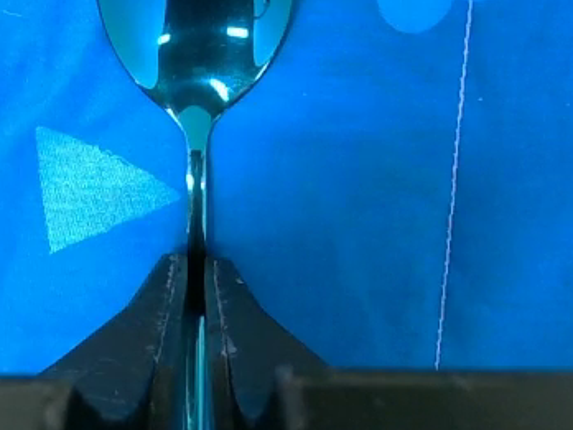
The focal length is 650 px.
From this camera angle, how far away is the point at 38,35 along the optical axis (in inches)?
5.22

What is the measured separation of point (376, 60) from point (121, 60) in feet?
0.17

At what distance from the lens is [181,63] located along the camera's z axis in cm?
12.8

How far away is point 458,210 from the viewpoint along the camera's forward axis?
0.14m

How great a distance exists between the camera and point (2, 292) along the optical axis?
0.15 m

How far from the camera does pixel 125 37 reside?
0.13m

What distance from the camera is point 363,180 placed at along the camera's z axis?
140mm

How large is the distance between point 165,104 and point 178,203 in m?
0.02

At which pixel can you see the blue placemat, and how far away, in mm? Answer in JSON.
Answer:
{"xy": [563, 116], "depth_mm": 135}

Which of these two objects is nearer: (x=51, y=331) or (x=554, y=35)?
(x=554, y=35)

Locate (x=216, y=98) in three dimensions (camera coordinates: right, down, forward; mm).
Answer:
(-14, -24, 131)

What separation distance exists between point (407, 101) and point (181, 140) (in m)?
0.05

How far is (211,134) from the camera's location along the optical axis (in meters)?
0.14

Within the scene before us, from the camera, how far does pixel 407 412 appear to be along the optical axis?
0.111 ft

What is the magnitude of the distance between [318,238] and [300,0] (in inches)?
1.97

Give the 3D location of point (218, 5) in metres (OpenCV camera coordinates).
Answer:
(-0.013, -0.041, 0.124)
